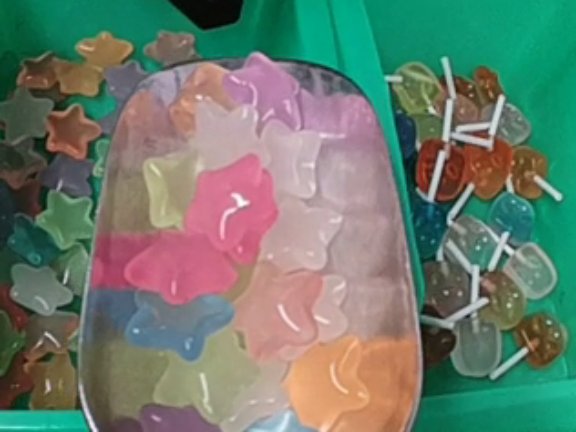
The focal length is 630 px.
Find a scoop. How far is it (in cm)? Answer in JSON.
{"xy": [250, 361], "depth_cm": 10.3}
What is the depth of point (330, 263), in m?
0.11
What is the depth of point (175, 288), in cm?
10.8
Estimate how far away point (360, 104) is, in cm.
12.8
